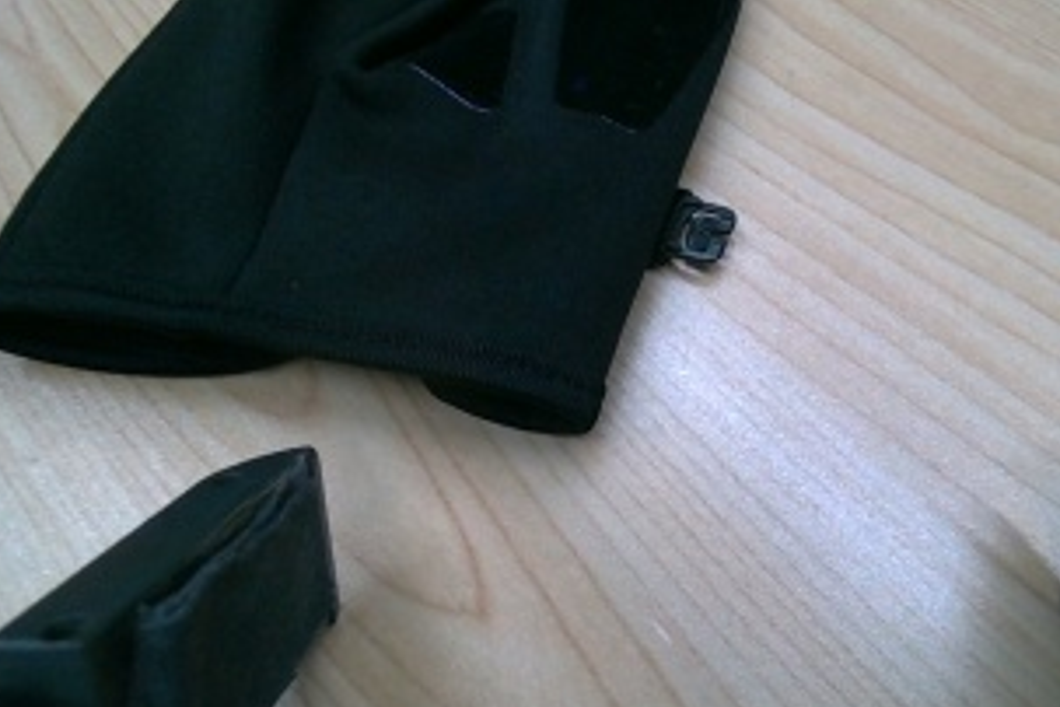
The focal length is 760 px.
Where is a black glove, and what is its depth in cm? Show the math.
Position in the image: (358, 180)
Opposite edges: (26, 195), (729, 217)
Size in the image = sqrt((729 - 26)**2 + (217 - 195)**2) = 703 px
Physical size ~ 10.6 cm
Depth = focal length * physical size / size in the image = 760 * 10.6 / 703 = 11.5 cm
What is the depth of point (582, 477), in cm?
10.5
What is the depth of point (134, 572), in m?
0.058
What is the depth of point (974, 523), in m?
0.103
